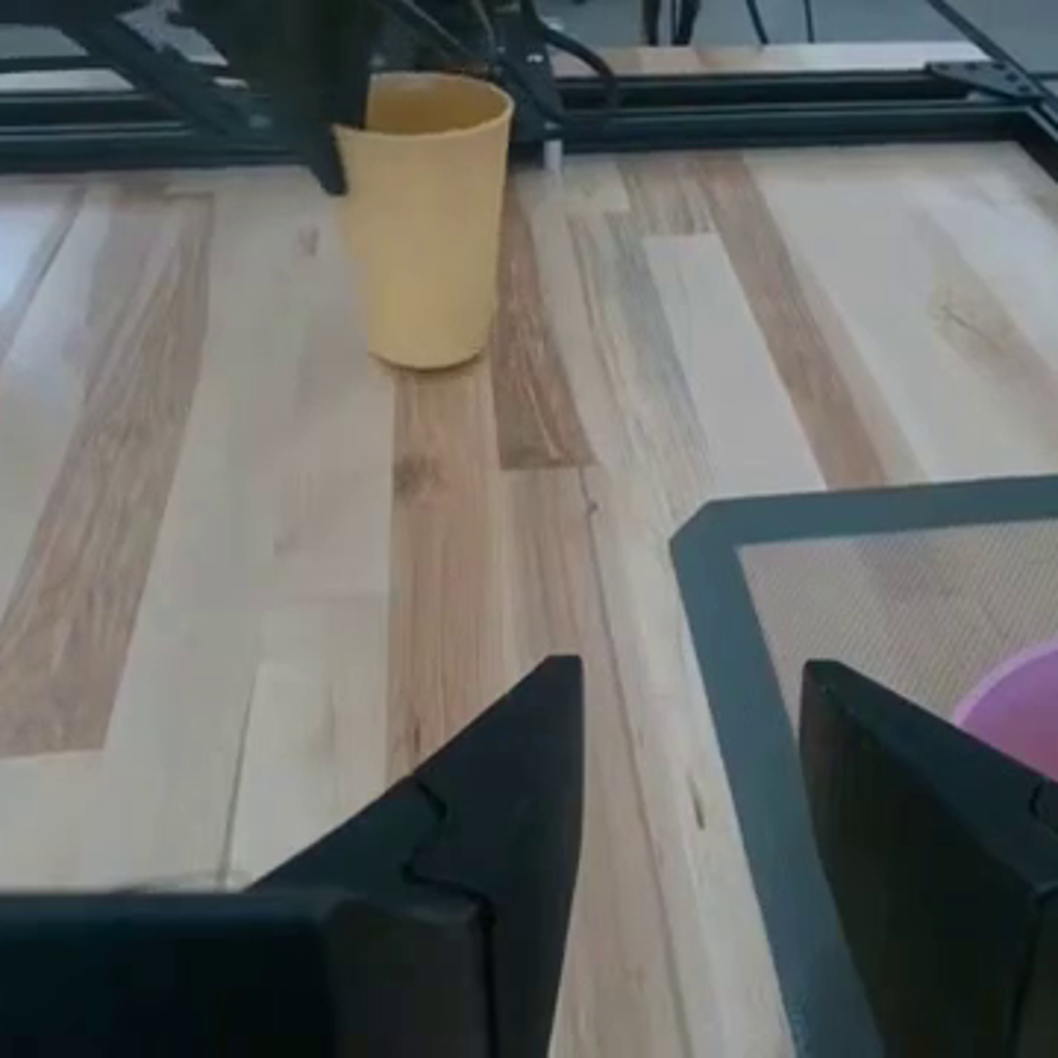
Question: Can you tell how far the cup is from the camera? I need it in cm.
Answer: around 38.0 cm

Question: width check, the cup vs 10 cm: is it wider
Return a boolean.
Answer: false

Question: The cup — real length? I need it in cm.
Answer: around 12.3 cm

